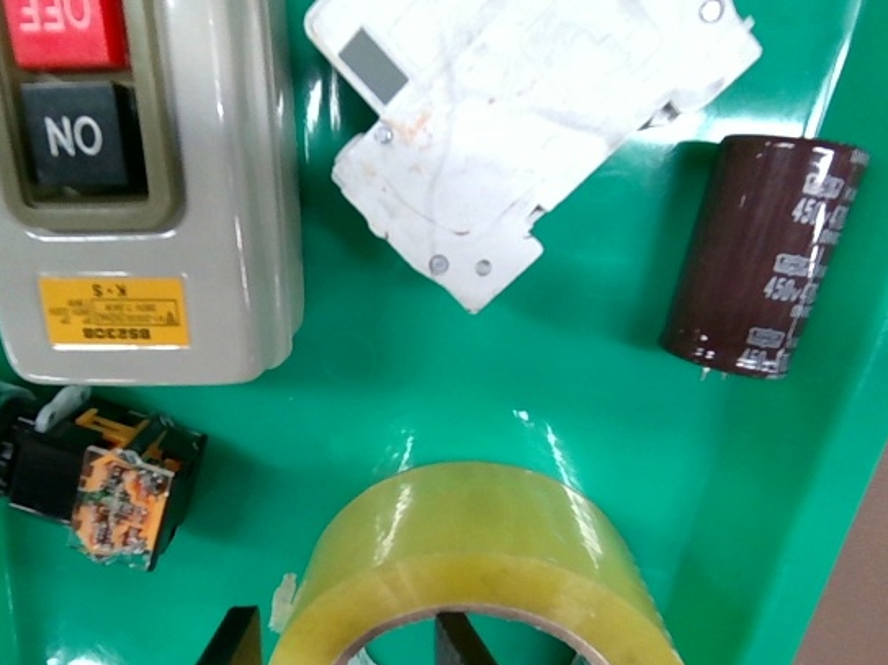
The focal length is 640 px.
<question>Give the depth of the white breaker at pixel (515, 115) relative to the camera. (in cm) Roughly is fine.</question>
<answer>Roughly 12 cm from the viewpoint.</answer>
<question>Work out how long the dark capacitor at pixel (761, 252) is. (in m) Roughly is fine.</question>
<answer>0.05 m, roughly.</answer>
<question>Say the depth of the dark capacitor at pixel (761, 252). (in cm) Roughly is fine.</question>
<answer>It's 14 cm away.</answer>
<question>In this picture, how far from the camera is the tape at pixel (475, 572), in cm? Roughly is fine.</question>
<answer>14 cm, roughly.</answer>
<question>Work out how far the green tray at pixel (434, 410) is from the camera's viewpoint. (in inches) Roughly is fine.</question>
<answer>The green tray at pixel (434, 410) sits about 7 in away.</answer>
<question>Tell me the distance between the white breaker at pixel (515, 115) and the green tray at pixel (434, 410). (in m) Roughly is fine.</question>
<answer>I get 0.08 m.</answer>
